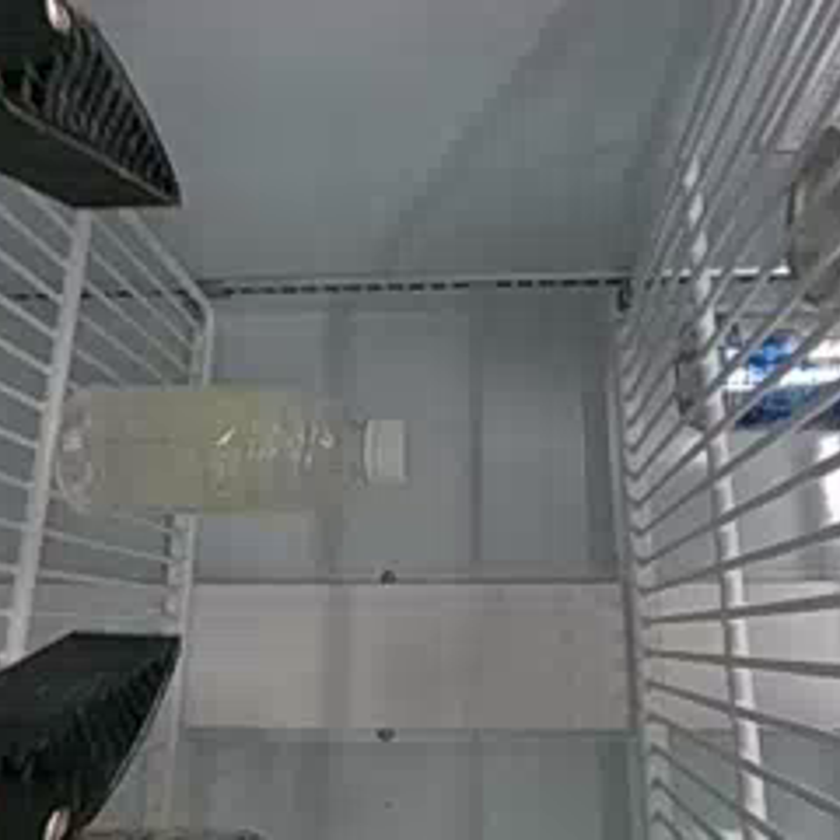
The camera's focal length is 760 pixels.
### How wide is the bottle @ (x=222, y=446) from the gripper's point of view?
5.3 centimeters

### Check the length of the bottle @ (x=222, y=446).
15.1 centimeters

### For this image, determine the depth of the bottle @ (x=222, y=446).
32.2 centimeters

